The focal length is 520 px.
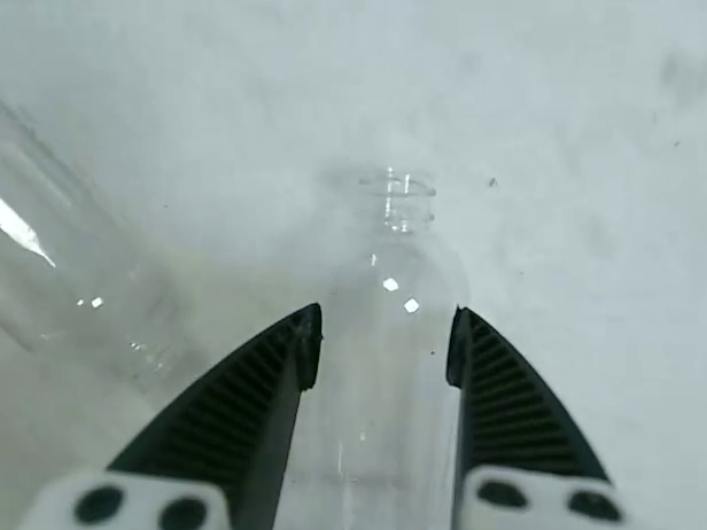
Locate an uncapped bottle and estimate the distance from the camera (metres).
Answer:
(396,281), 0.167 metres

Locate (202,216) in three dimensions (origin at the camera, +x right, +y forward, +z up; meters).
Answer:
(-0.049, 0.169, 0.016)

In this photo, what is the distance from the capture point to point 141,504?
71 mm

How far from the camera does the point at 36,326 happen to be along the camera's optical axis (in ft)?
0.608

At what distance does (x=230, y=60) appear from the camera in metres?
0.159

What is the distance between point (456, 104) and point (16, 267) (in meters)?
0.155

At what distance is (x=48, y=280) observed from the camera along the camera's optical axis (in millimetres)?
181

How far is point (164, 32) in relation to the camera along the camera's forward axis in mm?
158

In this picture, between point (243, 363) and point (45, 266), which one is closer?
point (243, 363)

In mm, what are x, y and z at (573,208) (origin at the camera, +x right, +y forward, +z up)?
(66, 155, 17)

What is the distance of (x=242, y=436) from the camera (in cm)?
9.4

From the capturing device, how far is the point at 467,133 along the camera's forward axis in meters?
0.155

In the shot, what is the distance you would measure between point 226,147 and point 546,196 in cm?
10.0

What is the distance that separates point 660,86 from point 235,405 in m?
0.142

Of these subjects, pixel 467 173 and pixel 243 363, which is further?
pixel 467 173

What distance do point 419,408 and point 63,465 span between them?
0.136 meters

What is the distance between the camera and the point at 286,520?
0.198 meters
